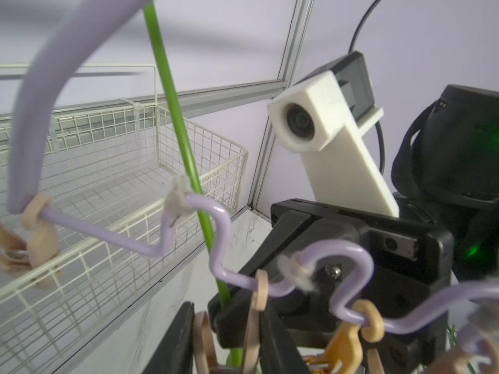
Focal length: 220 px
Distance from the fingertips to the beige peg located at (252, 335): 0.7 inches.
